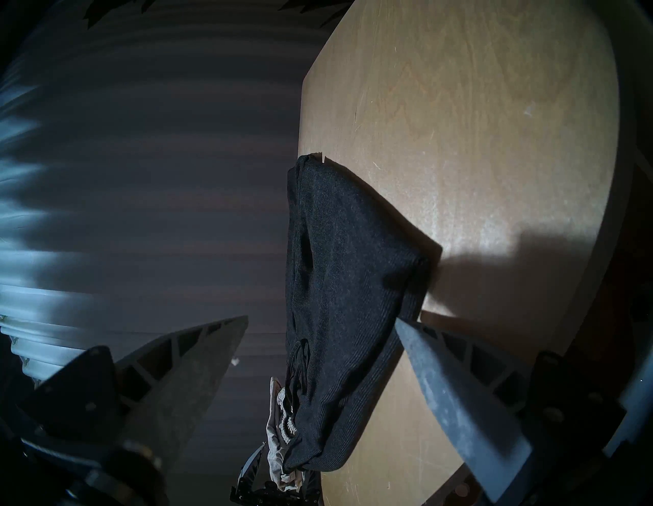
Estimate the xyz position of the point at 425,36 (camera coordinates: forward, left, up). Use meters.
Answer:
(0.107, -0.052, 0.109)

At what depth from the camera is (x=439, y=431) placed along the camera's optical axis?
0.101 m

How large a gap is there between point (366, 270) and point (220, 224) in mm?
1083

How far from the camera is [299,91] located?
95.3 centimetres

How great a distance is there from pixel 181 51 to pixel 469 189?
3.960 feet

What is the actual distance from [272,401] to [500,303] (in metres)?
0.682

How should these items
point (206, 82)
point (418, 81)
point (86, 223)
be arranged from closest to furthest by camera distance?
point (418, 81)
point (206, 82)
point (86, 223)

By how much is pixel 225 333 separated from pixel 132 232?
50.11 inches

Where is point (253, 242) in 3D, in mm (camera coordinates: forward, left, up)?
(1170, 331, 45)

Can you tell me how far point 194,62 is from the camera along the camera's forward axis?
32.94 inches

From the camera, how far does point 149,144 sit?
914 mm

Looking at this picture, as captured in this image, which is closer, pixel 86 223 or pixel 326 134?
pixel 326 134

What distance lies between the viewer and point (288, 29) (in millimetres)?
852

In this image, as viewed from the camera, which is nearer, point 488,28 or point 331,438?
point 488,28

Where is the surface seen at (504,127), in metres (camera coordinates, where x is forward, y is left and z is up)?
(0.072, -0.060, 0.041)

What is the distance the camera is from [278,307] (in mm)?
1331

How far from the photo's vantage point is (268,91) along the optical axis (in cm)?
93.5

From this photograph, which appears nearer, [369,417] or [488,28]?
[488,28]

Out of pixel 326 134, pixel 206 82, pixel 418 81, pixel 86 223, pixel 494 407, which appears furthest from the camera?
pixel 86 223

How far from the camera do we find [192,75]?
0.853 m

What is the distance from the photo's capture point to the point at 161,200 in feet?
3.326

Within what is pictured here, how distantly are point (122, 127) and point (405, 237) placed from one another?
1.240 metres

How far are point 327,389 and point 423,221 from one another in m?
0.159
